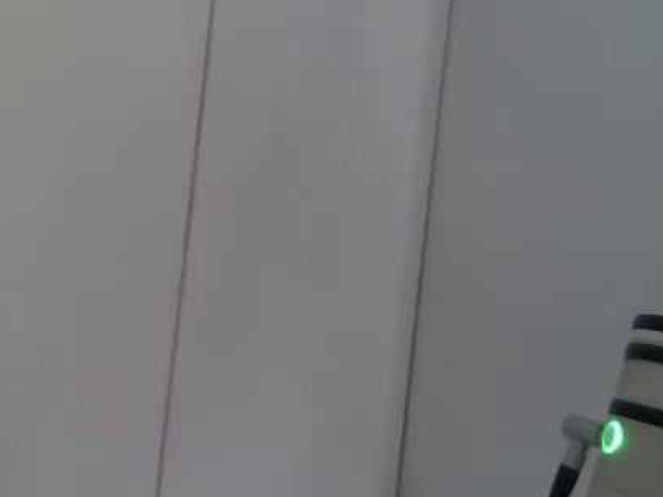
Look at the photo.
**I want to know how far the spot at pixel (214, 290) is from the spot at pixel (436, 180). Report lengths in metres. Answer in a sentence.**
The estimated distance from the spot at pixel (436, 180) to the spot at pixel (214, 290) is 0.376m.

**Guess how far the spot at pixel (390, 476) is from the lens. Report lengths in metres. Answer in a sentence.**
From where the picture was taken, the spot at pixel (390, 476) is about 0.996m away.

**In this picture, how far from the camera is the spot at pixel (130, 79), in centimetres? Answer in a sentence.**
The spot at pixel (130, 79) is at a depth of 59.0cm.

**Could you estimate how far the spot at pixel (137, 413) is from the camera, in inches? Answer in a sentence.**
Measured from the camera, the spot at pixel (137, 413) is 24.8in away.

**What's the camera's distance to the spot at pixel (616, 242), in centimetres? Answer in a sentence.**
The distance from the camera to the spot at pixel (616, 242) is 91.9cm.

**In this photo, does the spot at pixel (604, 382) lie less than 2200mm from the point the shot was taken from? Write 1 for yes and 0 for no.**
1

